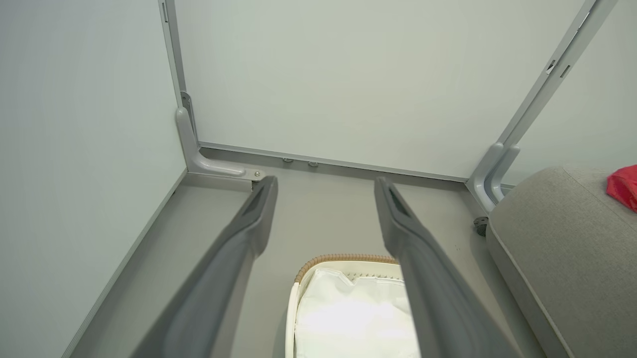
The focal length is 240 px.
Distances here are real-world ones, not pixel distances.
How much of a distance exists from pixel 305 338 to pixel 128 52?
0.564m

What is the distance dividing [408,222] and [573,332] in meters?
0.614

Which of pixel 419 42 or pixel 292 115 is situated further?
pixel 292 115

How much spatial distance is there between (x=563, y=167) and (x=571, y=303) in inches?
11.48

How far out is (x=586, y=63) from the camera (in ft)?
2.063

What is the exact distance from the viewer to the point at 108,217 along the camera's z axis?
0.391 m

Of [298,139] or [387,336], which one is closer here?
[387,336]

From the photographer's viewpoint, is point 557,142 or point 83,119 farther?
point 557,142

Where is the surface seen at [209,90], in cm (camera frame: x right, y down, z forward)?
(-30.6, -22.3, 66.6)

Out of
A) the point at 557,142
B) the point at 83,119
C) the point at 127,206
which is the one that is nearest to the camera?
the point at 83,119

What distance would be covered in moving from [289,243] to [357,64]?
0.499 meters

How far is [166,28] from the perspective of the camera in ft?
1.558

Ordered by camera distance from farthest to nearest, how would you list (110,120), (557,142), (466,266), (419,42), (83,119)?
(557,142)
(466,266)
(419,42)
(110,120)
(83,119)

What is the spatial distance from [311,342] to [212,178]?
0.526m

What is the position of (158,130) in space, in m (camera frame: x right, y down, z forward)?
(-0.343, -0.085, 0.504)

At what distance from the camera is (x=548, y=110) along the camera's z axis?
71.6 centimetres

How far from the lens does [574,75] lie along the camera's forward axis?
0.650m

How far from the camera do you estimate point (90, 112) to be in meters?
0.328

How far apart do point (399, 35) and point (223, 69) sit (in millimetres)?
454

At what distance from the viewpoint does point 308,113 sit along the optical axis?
0.713 meters

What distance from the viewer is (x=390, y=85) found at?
66.6 centimetres

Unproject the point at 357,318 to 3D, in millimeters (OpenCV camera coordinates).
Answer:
(72, 290, 469)

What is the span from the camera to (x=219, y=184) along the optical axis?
743 millimetres
